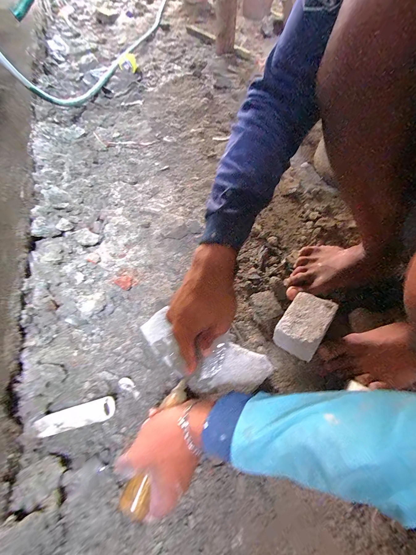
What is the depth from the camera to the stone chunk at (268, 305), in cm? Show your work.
Edge pixels: (251, 306), (281, 306)
True size across the view ≈ 6.3 cm
Size in pixels = 281 - 251 = 30 px
Focal length ≈ 240 px
Depth = focal length * true size / size in pixels = 240 * 6.3 / 30 = 50.4 cm
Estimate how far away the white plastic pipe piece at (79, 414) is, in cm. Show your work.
Edge pixels: (34, 431), (116, 406)
True size across the view ≈ 13.9 cm
Size in pixels = sqrt((116 - 34)^2 + (431 - 406)^2) = 86 px
Depth = focal length * true size / size in pixels = 240 * 13.9 / 86 = 38.8 cm
